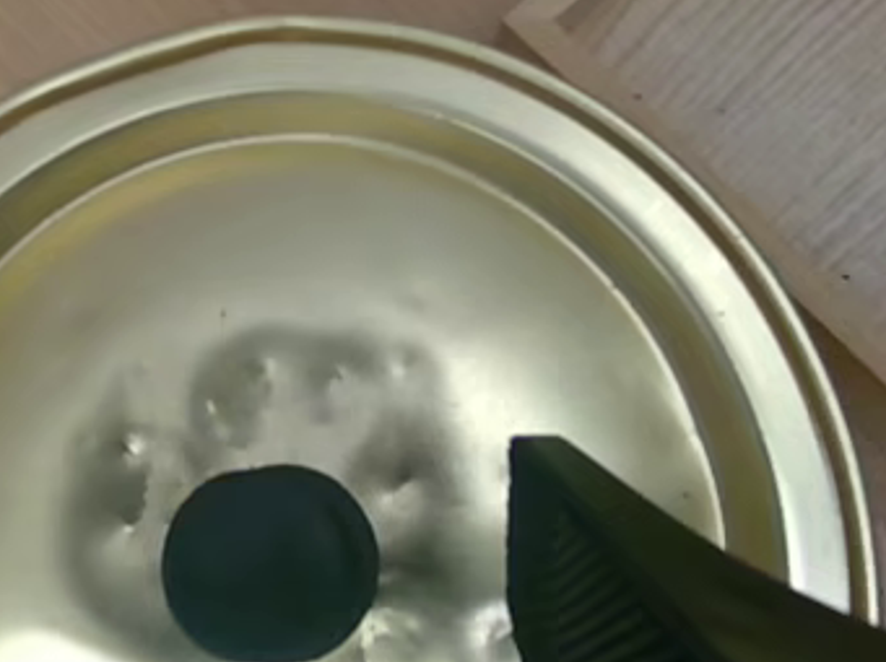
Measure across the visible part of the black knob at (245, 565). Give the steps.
Physical span ≈ 3.0 cm
Opposite edges: (162, 565), (378, 565)
Apparent span = 378 − 162 = 216 px
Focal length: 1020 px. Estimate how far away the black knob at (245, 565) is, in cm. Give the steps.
Distance = focal length × physical span ÷ apparent span = 1020 × 3.0 ÷ 216 = 14.2 cm
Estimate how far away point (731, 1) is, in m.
0.23
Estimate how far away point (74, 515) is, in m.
0.15
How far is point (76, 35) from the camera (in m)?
0.26
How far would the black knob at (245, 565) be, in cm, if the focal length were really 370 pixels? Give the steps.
Distance = focal length × physical span ÷ apparent span = 370 × 3.0 ÷ 216 = 5.1 cm
